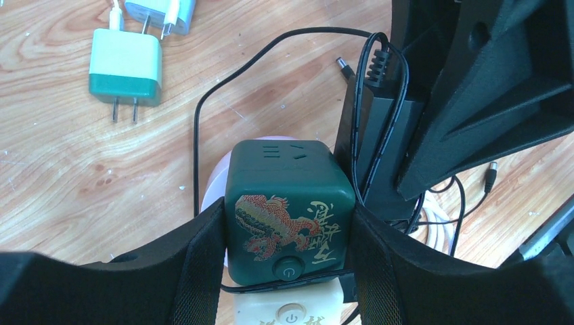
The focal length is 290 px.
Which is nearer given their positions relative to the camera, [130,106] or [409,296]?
[409,296]

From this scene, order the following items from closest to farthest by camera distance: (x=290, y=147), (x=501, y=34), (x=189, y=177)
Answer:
(x=501, y=34) → (x=290, y=147) → (x=189, y=177)

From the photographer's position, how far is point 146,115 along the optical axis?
0.218 m

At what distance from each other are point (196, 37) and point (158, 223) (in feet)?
0.483

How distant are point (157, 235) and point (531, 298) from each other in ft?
0.735

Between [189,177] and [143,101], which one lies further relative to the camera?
[189,177]

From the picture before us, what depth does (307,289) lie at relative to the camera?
14.3 cm

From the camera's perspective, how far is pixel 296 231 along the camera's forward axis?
0.129 m

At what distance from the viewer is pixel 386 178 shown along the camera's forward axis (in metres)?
0.146

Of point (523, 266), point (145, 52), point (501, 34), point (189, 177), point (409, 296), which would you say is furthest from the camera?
point (189, 177)

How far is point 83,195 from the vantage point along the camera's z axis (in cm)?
20.4

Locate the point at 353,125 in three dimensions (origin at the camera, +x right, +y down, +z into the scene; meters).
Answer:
(0.028, -0.018, 0.134)

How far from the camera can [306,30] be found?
10.02 inches

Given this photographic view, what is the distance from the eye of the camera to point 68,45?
0.676ft

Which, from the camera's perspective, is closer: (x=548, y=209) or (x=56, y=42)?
(x=56, y=42)

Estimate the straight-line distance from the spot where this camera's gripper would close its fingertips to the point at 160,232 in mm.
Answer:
122

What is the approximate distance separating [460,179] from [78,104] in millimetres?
337

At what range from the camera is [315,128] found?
253mm

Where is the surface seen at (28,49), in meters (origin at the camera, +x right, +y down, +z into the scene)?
(-0.182, -0.080, 0.200)

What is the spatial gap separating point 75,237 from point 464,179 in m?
0.338

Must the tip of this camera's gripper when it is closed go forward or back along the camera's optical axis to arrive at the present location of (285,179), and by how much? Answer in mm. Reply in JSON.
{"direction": "back", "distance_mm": 23}

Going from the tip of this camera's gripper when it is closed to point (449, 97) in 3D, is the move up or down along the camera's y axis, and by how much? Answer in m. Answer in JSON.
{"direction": "up", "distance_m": 0.046}

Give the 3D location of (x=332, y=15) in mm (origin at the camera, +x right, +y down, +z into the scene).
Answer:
(37, -135, 263)

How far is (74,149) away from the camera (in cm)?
20.4

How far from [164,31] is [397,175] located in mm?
181

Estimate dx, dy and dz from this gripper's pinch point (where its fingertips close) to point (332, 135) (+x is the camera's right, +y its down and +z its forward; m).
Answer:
(0.036, -0.045, 0.107)

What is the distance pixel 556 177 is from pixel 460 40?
12.82 inches
